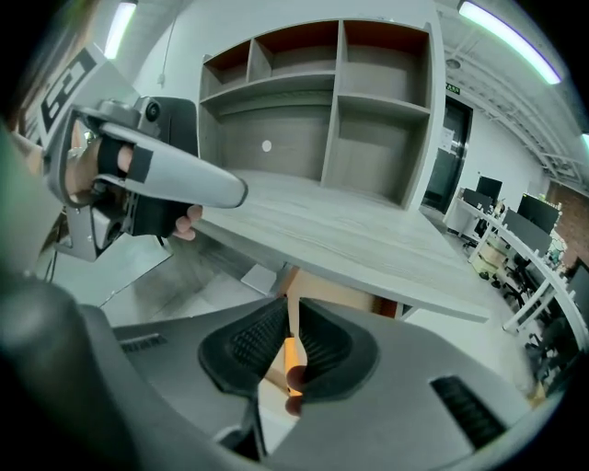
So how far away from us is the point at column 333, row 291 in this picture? About 24 cm from the camera.
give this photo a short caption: gripper view of an office desk
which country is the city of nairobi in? kenya
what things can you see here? there's a wooden desk with shelves, a black-tipped gripper holding something orange, another grey handheld device with a hand on it, monitors, a door and ceiling lights.
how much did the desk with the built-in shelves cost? i can't tell the price of the desk from a photo.
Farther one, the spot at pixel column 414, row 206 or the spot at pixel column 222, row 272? Farther: the spot at pixel column 222, row 272
